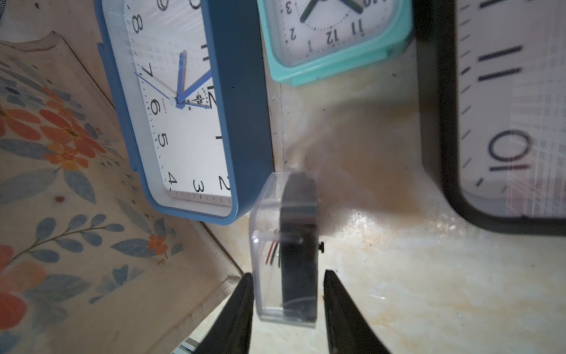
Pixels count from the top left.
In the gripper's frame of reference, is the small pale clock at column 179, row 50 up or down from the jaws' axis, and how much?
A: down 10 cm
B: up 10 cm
B
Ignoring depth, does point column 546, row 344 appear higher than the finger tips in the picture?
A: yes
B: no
B
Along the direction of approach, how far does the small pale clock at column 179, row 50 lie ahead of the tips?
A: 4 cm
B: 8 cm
B
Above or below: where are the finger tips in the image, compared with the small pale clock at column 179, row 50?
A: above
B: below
B
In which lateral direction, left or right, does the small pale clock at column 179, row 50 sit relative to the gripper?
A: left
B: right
A
